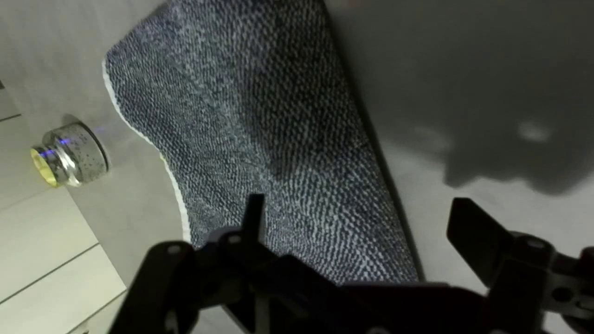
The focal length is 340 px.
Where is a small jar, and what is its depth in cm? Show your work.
Location: (68, 157)
Edges: (56, 129), (81, 184)
Size in pixels = sqrt((81 - 56)^2 + (184 - 129)^2) = 60 px
Physical size: about 7.8 cm
Depth = focal length * physical size / size in pixels = 340 * 7.8 / 60 = 44.2 cm
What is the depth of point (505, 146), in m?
0.17
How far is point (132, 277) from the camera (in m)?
0.64
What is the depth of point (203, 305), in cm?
11.5
